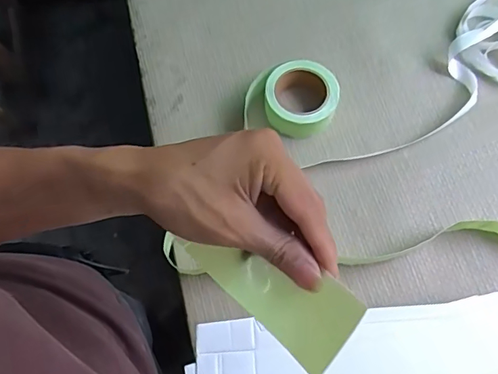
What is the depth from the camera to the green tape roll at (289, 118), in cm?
72.2
